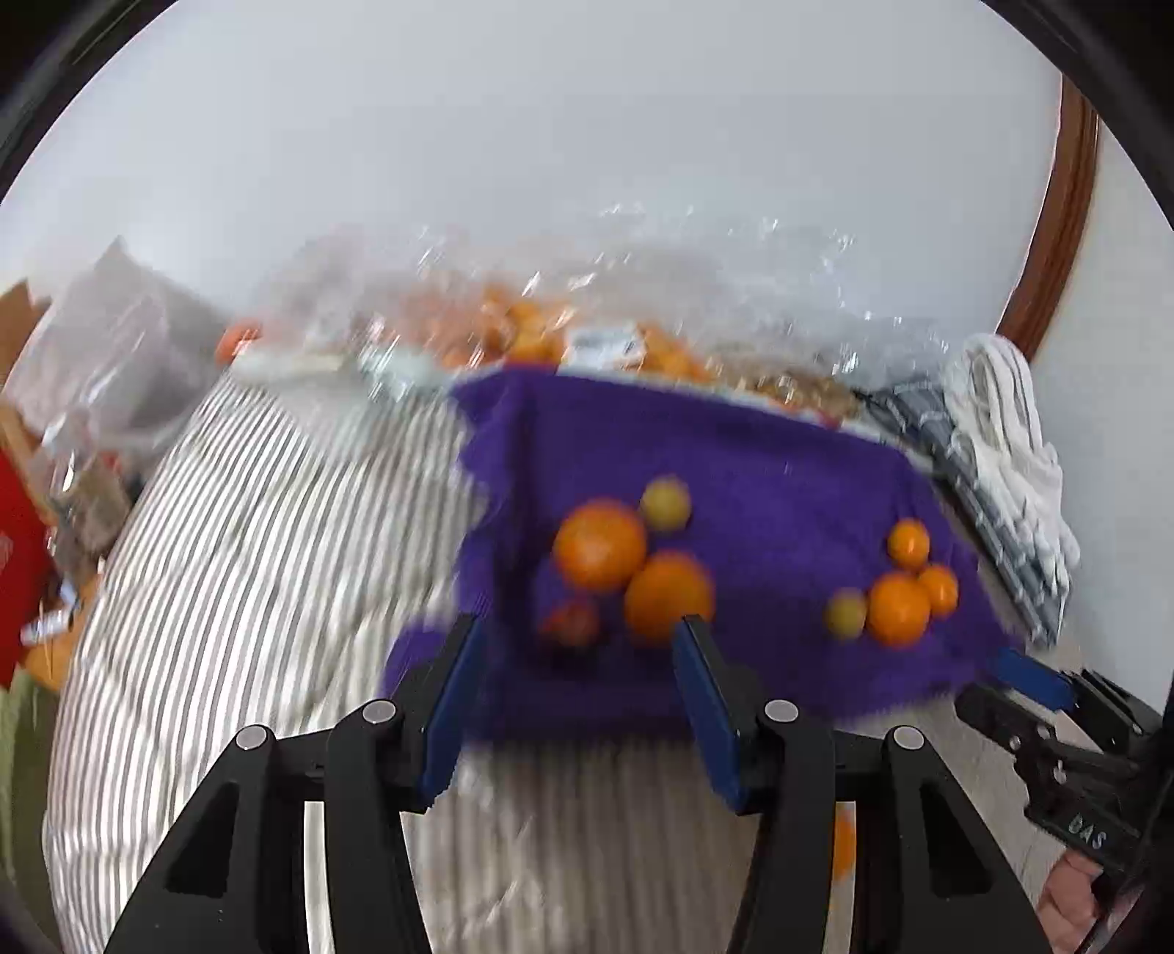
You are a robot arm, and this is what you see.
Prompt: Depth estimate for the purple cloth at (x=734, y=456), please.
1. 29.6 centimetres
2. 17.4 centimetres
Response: 1.

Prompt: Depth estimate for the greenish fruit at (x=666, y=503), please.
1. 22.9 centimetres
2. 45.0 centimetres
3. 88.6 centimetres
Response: 1.

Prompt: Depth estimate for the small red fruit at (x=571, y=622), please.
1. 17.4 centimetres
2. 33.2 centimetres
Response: 1.

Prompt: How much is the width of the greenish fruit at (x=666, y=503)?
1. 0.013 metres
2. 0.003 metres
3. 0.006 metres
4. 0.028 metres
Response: 4.

